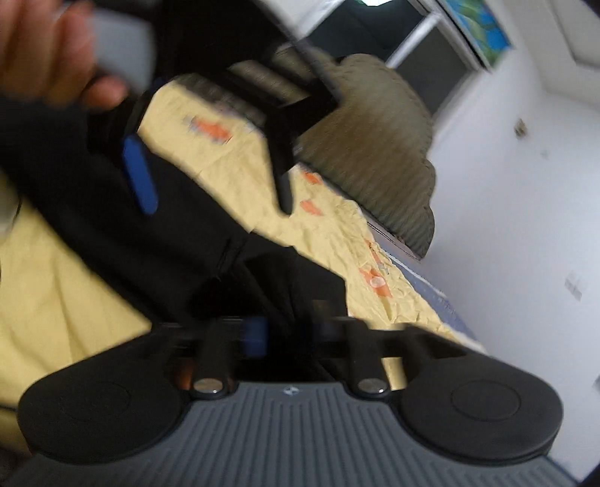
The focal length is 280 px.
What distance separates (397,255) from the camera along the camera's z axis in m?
1.275

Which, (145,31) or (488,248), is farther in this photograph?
(488,248)

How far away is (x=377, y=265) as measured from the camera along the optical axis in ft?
2.163

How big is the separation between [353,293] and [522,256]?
1.801 metres

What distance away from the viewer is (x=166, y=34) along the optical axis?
95mm

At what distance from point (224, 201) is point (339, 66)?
4.446 feet

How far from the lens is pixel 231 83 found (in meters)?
0.112

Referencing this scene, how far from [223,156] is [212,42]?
1.141ft

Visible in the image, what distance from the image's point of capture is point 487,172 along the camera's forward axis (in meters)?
1.852

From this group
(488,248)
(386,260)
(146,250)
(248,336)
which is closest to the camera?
(248,336)

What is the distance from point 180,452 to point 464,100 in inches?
85.47

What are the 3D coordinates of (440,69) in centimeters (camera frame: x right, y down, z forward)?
(98.9, -114.7, 142.1)

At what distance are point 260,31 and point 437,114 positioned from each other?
1.966 m

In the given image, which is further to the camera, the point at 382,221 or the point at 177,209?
the point at 382,221

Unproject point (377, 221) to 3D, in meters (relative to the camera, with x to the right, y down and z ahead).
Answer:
(0.569, -0.119, 1.824)

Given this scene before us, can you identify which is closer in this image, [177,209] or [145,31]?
[145,31]

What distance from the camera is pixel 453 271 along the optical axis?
183.6 centimetres

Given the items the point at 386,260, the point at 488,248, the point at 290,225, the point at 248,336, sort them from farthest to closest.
the point at 488,248 > the point at 386,260 > the point at 290,225 > the point at 248,336

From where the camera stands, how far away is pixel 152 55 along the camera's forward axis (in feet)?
0.331

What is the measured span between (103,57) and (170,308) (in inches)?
5.10

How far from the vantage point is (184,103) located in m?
0.567

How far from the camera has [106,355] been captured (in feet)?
0.192

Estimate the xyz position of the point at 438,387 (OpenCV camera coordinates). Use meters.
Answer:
(0.033, 0.034, 0.051)
